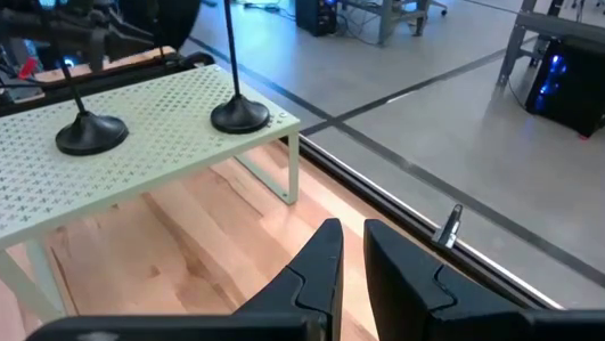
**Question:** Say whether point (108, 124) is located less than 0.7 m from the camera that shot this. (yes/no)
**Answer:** Yes.

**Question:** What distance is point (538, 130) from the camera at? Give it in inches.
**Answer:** 89.6 in.

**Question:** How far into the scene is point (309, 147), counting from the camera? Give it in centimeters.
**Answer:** 62.3 cm.

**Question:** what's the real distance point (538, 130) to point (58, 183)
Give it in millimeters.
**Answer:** 2610 mm.

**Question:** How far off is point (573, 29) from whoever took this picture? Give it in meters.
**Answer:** 2.167 m.

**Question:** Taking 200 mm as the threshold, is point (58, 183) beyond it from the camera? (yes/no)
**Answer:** Yes.

